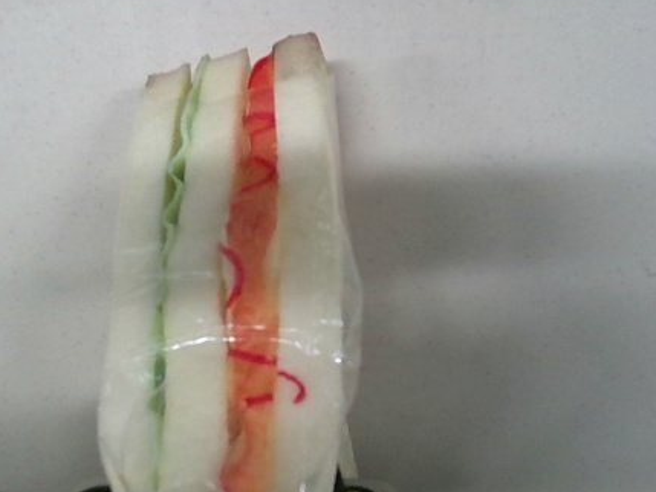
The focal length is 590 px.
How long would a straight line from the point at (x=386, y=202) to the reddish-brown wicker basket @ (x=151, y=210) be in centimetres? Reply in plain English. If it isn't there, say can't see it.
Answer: can't see it
